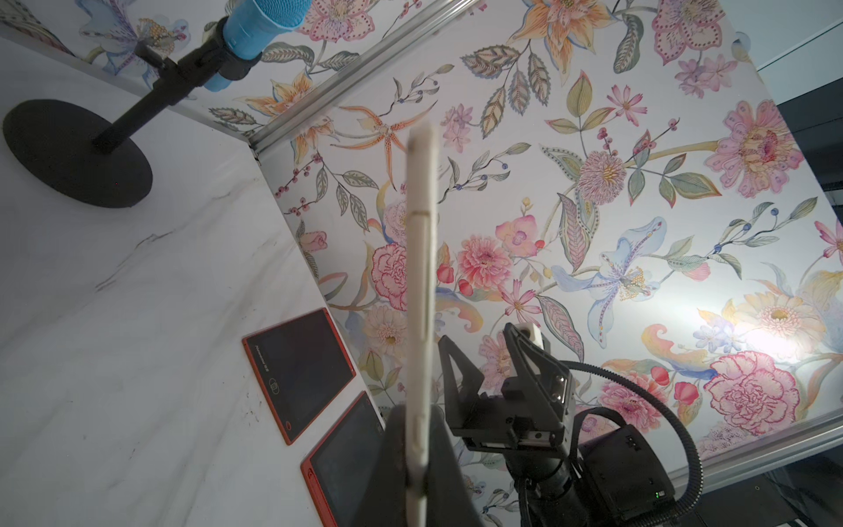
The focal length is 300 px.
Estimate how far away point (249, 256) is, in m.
0.478
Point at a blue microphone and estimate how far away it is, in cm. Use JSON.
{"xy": [259, 20], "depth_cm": 24.8}
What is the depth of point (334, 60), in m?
0.615
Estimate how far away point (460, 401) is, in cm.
29.0
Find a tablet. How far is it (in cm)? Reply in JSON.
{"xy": [297, 352], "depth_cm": 47.3}
